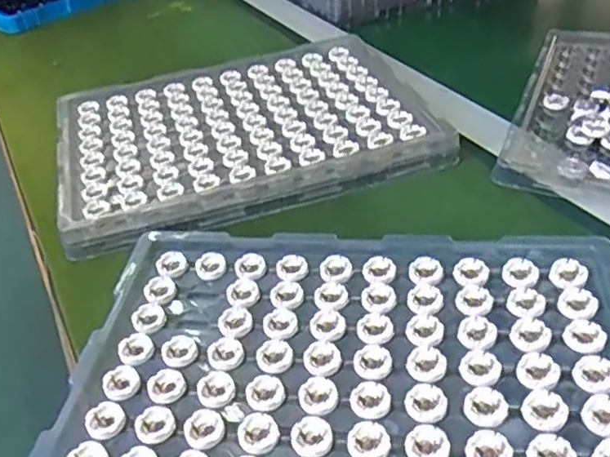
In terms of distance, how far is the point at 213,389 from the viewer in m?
0.40

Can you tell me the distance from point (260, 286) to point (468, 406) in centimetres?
16.5

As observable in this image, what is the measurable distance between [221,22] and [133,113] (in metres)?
0.42

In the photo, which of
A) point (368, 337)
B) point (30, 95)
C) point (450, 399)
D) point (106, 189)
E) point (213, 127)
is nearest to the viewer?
point (450, 399)

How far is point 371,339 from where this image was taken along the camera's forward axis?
416 mm

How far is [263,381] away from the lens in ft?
1.30

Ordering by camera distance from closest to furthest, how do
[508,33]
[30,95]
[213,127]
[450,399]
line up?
[450,399] < [213,127] < [30,95] < [508,33]

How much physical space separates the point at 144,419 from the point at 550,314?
26.2cm

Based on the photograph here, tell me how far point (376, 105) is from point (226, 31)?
477 mm

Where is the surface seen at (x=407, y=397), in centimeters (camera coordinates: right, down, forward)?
(5.9, 9.8, 38.0)

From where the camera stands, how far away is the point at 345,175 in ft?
1.82

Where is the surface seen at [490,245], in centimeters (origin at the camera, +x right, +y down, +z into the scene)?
(13.3, 1.2, 47.4)

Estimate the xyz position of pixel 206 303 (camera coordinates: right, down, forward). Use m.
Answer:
(-0.071, 0.053, 0.461)

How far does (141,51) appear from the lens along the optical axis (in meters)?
0.93

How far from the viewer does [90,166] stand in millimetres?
586

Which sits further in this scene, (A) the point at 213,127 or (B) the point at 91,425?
(A) the point at 213,127

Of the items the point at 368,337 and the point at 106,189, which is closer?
the point at 368,337

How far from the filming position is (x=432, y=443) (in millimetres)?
356

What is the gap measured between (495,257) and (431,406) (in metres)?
0.14

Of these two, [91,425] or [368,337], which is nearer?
[91,425]

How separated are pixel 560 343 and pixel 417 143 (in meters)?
0.23

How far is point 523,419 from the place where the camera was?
1.198 feet

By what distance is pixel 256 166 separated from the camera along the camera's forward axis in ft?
1.84
